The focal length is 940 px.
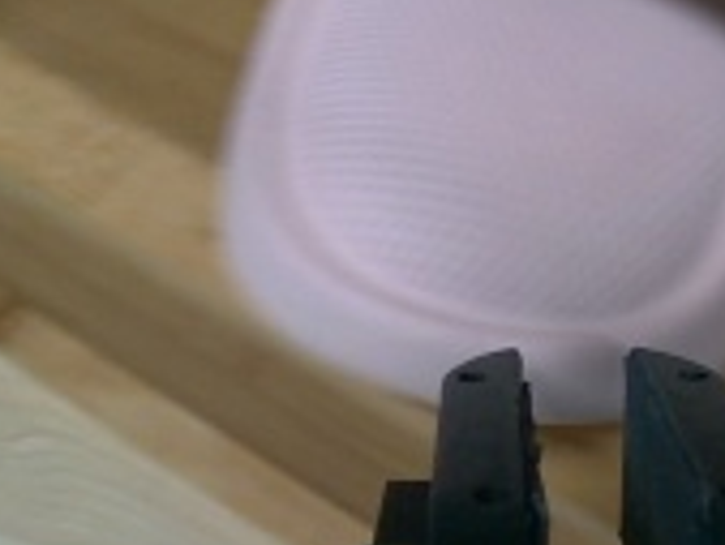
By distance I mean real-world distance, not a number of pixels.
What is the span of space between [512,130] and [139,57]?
0.074m

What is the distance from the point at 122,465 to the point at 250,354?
6.1 cm

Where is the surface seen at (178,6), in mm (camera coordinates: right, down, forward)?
(-35, -52, 196)

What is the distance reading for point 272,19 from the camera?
0.179m

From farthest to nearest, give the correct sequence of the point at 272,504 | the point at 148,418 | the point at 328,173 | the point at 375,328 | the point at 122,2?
the point at 148,418 > the point at 272,504 > the point at 122,2 > the point at 328,173 > the point at 375,328

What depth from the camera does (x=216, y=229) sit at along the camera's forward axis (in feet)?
0.536

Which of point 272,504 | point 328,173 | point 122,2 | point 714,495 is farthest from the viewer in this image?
point 272,504

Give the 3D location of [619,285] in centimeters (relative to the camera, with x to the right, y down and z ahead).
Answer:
(3.9, 0.2, 13.7)

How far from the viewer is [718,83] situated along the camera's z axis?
16.3 centimetres

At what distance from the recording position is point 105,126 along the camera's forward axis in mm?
177

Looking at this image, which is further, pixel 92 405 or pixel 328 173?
pixel 92 405

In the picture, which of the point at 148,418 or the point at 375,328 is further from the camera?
the point at 148,418

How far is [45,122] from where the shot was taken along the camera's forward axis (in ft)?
0.584

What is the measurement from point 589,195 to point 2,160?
0.101 m

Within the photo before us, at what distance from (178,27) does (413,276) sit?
0.082m

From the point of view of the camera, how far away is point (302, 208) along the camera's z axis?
0.509ft

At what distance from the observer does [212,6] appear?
0.196 meters

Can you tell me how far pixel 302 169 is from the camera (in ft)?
0.527

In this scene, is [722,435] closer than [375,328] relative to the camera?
Yes

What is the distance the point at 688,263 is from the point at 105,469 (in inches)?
10.28

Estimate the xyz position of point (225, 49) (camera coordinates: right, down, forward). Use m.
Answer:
(-0.025, -0.042, 0.189)

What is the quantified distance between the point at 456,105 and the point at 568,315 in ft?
0.156

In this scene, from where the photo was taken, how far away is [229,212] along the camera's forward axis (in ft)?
0.533
